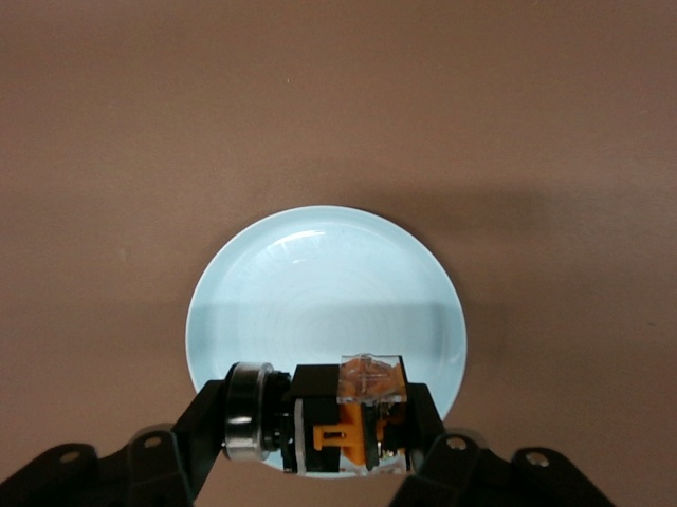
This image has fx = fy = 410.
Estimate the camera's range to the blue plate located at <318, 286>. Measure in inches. The blue plate located at <318, 286> sits about 11 in away.
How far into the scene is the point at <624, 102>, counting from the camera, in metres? Looks like 0.26 m.
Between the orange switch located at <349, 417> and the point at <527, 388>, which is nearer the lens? Should be the orange switch located at <349, 417>.
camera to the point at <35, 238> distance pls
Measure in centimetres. Depth: 29 cm.
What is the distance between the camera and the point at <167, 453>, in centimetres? The point at <167, 453> sits about 11 cm away.
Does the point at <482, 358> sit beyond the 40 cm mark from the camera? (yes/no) No.
